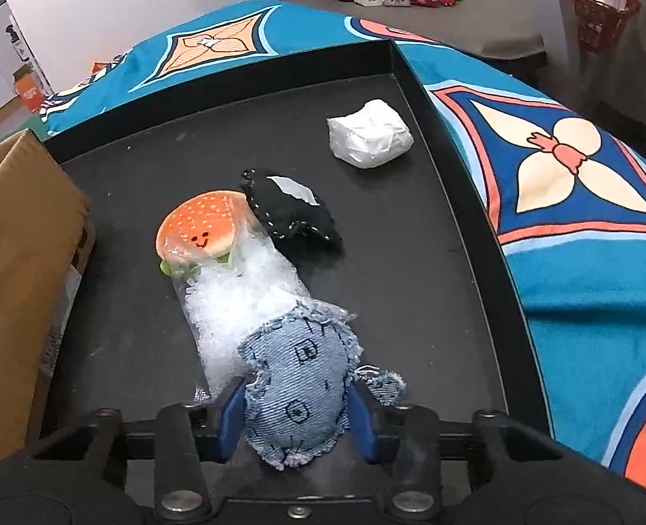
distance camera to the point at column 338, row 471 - 14.2 cm
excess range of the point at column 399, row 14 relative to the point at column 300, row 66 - 22.3 cm
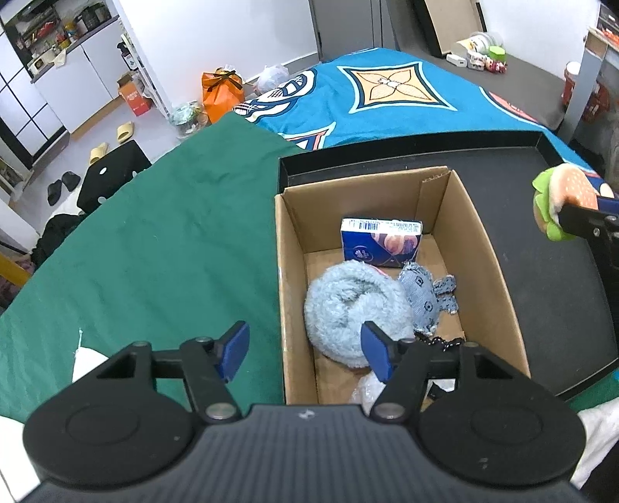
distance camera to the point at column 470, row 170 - 32.8 cm
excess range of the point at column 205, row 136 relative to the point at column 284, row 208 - 24.5 cm
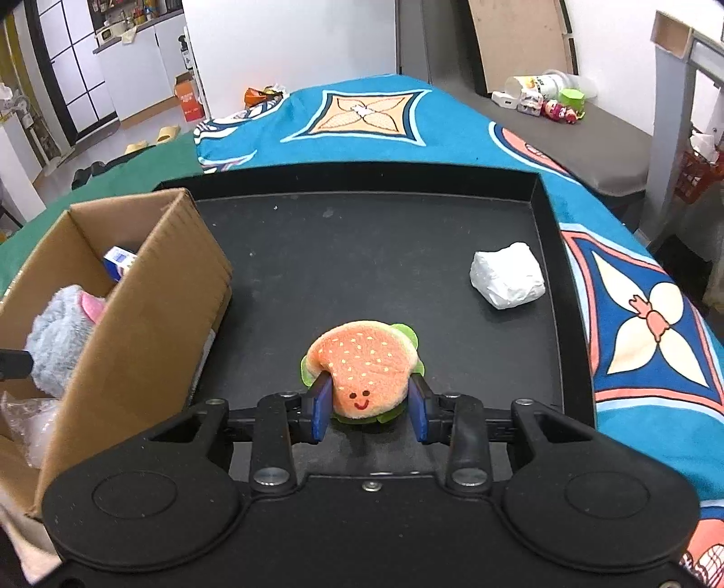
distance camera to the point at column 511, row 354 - 20.3 cm
